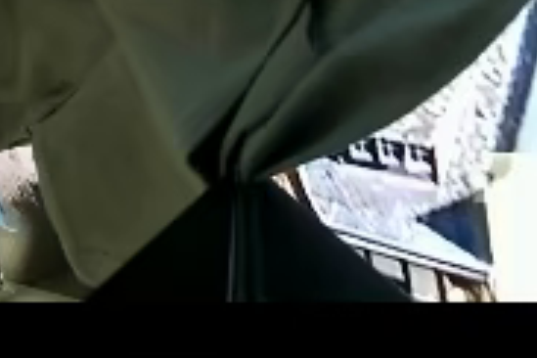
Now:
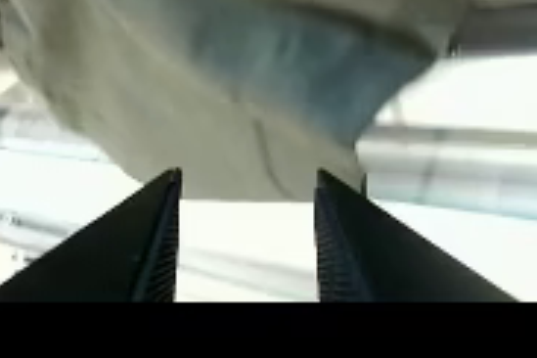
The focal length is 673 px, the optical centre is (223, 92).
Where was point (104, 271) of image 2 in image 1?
on the gripper
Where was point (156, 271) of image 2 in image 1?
on the gripper
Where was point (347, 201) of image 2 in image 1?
on the gripper
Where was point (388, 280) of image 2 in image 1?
on the gripper
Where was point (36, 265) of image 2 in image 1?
on the gripper
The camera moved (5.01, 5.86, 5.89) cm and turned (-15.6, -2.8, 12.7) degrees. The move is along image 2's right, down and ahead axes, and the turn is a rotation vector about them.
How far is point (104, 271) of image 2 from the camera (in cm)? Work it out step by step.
Same point in image 1: it moves with the camera, so can't triangulate
Estimated depth ≈ 11.2 cm
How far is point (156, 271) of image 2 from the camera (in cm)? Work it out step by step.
Same point in image 1: it moves with the camera, so can't triangulate
Estimated depth ≈ 14.0 cm
